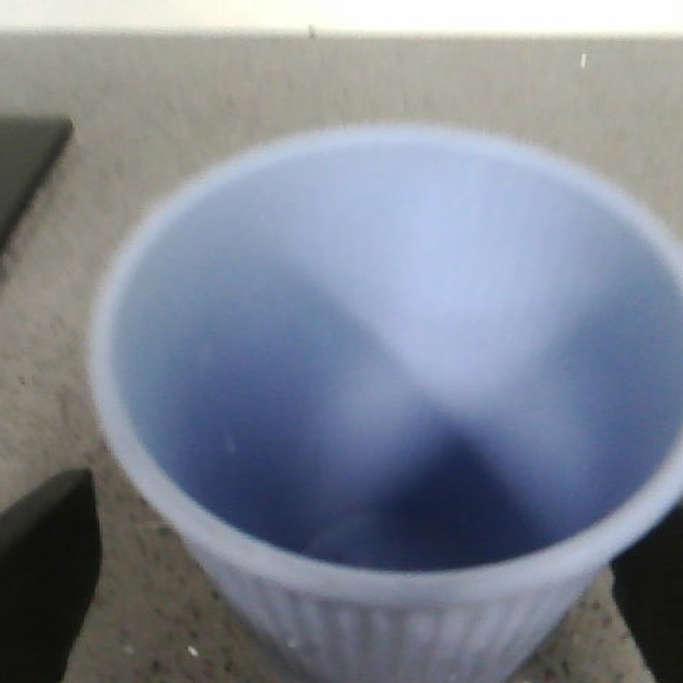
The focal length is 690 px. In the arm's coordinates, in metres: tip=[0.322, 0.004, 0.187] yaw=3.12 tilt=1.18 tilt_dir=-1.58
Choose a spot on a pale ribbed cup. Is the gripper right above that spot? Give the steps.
Pale ribbed cup: pixel (404, 413)
Spot straight below the gripper: (375, 676)
Gap right in the image ≈ 0.010 m
Gap up in the image ≈ 0.037 m
Image right, in the arm's axes = (cos(yaw), sin(yaw)) = (cos(3.12), sin(3.12)) = (-1.000, 0.022)
Image up, in the arm's axes = (-sin(yaw), cos(yaw)) = (-0.022, -1.000)
Move = gap right * image right + gap up * image up = 0.010 * (-1.000, 0.022) + 0.037 * (-0.022, -1.000) = (-0.011, -0.037) m
Goal = tip + move = (0.322, 0.004) + (-0.011, -0.037) = (0.311, -0.033) m
Length of the move = sqrt((-0.011)^2 + (-0.037)^2) = 0.039 m
Lined up (within 0.02 m)? 0.039 >= 0.02, so no
